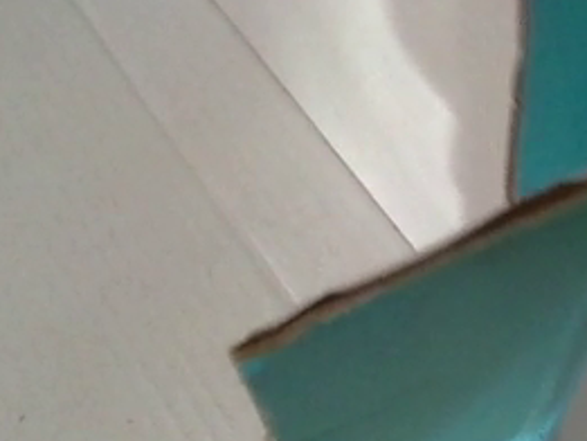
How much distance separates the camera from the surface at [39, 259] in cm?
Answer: 20cm.
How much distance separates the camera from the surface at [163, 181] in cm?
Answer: 21cm.
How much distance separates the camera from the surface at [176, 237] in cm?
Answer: 20cm.
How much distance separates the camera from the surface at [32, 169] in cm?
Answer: 22cm.
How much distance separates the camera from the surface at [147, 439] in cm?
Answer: 18cm.
